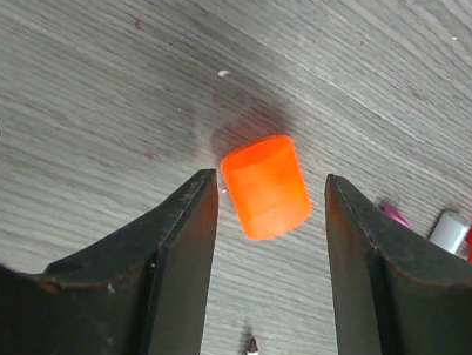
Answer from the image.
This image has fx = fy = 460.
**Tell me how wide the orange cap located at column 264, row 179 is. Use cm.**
Approximately 2.6 cm.

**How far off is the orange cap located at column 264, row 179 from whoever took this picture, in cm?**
It's roughly 15.5 cm from the lens.

